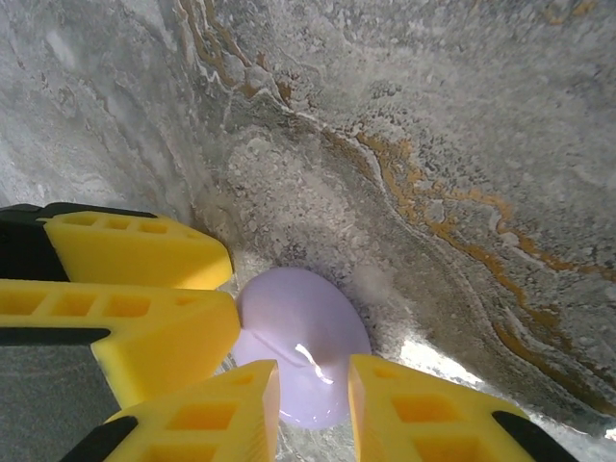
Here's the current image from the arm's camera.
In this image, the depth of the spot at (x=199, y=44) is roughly 5.0 in.
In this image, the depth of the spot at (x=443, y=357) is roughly 3.8 in.
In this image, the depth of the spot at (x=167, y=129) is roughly 5.9 in.
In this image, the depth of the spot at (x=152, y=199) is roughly 6.7 in.
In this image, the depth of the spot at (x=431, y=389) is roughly 2.8 in.
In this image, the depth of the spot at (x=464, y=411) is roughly 2.5 in.
